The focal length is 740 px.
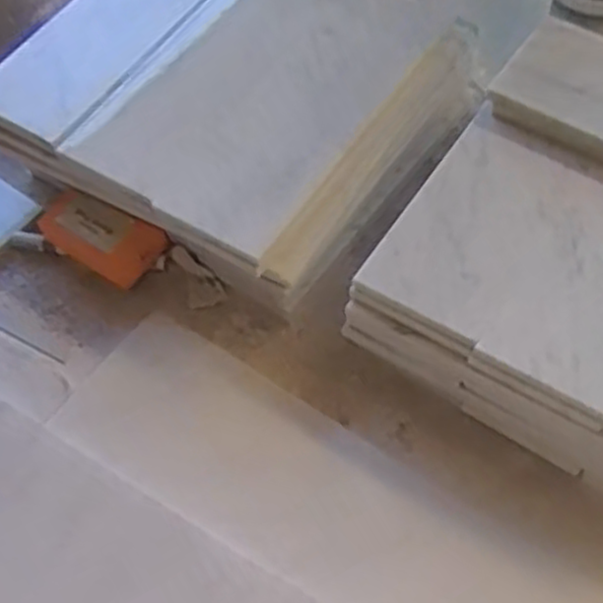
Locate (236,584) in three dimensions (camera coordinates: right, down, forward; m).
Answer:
(-0.046, 0.201, 0.503)

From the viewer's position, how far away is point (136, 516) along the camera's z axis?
1.760 feet

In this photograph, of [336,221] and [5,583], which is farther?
[336,221]

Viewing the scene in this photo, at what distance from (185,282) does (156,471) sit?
0.176 m

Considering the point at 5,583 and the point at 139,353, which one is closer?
the point at 5,583

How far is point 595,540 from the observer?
515mm

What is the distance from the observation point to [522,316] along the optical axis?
513 millimetres

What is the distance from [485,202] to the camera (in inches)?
22.29

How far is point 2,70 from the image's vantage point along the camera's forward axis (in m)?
0.683

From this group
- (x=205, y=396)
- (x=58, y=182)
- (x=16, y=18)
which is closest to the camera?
(x=205, y=396)

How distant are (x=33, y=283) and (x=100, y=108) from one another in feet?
0.527

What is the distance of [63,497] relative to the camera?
547 millimetres

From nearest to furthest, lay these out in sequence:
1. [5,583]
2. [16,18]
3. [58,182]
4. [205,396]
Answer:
1. [5,583]
2. [205,396]
3. [58,182]
4. [16,18]

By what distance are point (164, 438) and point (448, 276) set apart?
0.250m

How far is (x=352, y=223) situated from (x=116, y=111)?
0.217 metres

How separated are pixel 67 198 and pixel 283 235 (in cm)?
20.7

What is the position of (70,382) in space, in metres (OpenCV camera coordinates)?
(-0.188, 0.069, 0.618)

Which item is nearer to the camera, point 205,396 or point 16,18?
point 205,396

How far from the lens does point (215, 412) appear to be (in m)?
0.589

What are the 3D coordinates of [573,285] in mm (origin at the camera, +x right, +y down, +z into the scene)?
(193, -10, 524)

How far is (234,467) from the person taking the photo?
559 mm

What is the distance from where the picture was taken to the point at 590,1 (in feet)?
2.483

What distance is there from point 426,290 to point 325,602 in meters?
0.232
